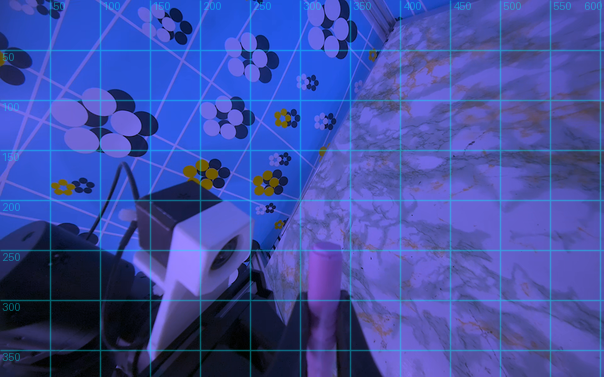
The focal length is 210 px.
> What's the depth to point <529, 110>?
I'd estimate 10.4 inches.
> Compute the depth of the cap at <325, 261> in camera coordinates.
Estimated at 2.9 inches.
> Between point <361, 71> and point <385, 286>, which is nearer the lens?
Point <385, 286>, by the look of it.
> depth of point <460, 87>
Maybe 13.7 inches.
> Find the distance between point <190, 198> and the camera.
Estimated at 4.1 inches.
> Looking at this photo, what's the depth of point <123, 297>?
It's roughly 5.7 inches from the lens.
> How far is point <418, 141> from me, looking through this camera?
About 14.5 inches from the camera.
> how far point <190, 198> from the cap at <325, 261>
About 3.0 inches, straight-line.
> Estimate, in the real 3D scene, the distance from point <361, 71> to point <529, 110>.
roughly 17.7 inches
